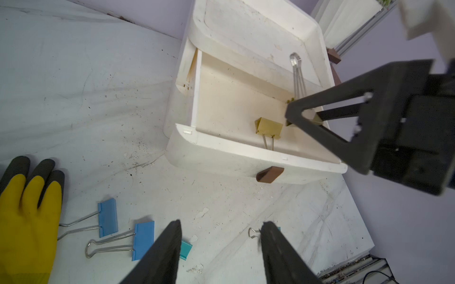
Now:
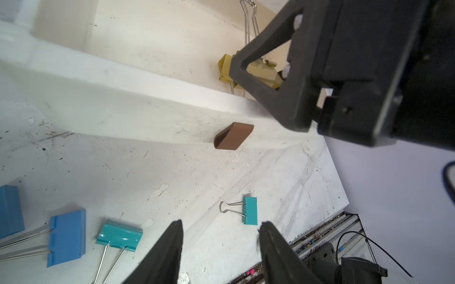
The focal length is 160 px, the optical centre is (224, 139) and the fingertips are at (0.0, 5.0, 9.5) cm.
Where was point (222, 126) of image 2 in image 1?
[263, 168]
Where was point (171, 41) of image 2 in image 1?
[226, 109]
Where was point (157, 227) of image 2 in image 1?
[200, 242]
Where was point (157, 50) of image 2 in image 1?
[219, 116]
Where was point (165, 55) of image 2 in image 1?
[223, 119]
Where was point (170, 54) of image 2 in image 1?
[226, 118]
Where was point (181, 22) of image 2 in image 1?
[231, 96]
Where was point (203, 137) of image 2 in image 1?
[249, 173]
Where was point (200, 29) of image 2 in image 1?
[242, 99]
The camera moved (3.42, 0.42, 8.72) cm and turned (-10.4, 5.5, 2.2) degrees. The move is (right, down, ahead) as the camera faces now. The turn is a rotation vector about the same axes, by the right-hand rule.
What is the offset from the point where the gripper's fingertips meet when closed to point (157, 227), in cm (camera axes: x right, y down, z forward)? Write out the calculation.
Same point in image 1: (200, 242)
Lens distortion: small
With the camera's turn undone = (200, 242) rotated by (10.4, -5.5, -2.2) degrees = (190, 207)
Parallax in x = 190 - 157 = 33 px
Pixels from centre = 190 - 224 = -34 px
Depth = (focal length · move right - pixels from centre · move ahead) / parallax = (160 · 3.42 - (-34) · 8.72) / 33 = (547.2 - (-296.48)) / 33 = 843.68 / 33 = 25.6 cm
Right of the camera ≈ -10.7 cm
Down from the camera ≈ 13.2 cm
Offset = (right, down, depth) - fingertips = (-10.7, 13.2, 25.6) - (0.0, 5.0, 9.5) = (-10.7, 8.2, 16.1) cm
Is that point where the fingertips would close? no
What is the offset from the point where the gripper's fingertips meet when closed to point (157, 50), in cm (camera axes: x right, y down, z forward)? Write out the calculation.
Same point in image 1: (219, 116)
Lens distortion: small
With the camera's turn undone = (219, 116) rotated by (10.4, -5.5, -2.2) degrees = (201, 85)
Parallax in x = 201 - 157 = 44 px
Pixels from centre = 201 - 224 = -23 px
Depth = (focal length · move right - pixels from centre · move ahead) / parallax = (160 · 3.42 - (-23) · 8.72) / 44 = (547.2 - (-200.56)) / 44 = 747.76 / 44 = 17.0 cm
Right of the camera ≈ -7.1 cm
Down from the camera ≈ -8.9 cm
Offset = (right, down, depth) - fingertips = (-7.1, -8.9, 17.0) - (0.0, 5.0, 9.5) = (-7.1, -13.9, 7.5) cm
Is that point where the fingertips would close? no
